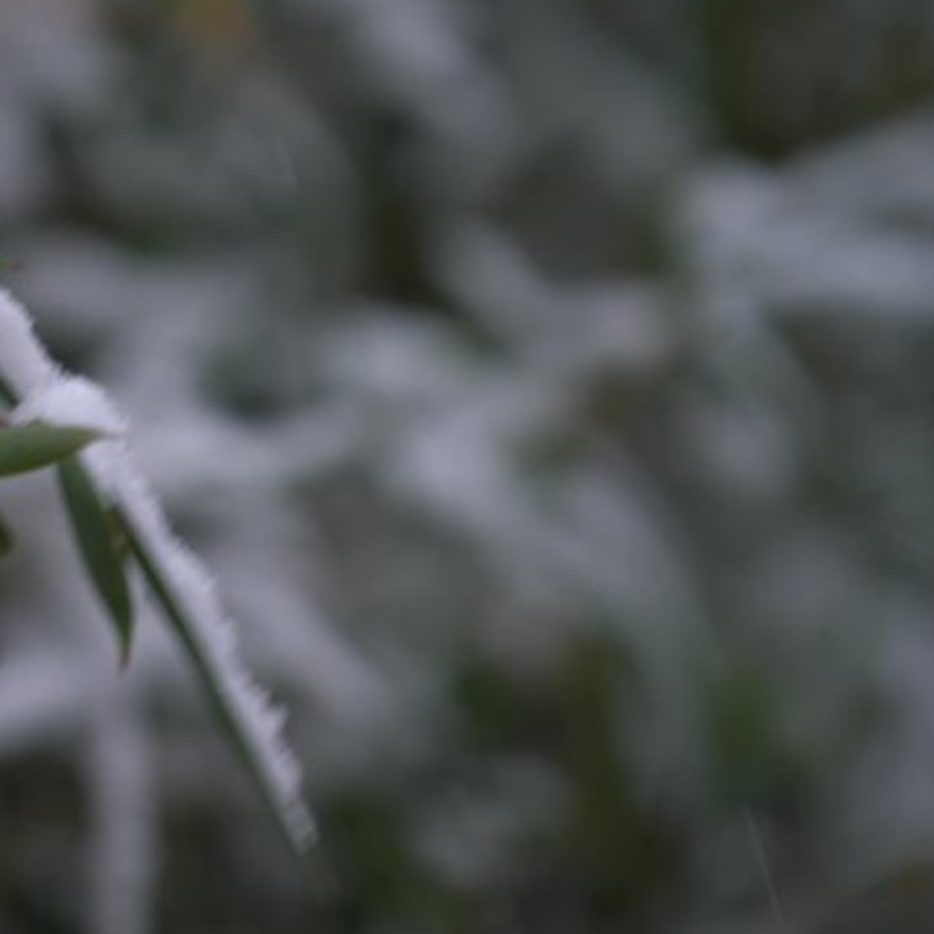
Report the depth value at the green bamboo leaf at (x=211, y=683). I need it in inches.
16.3 inches.
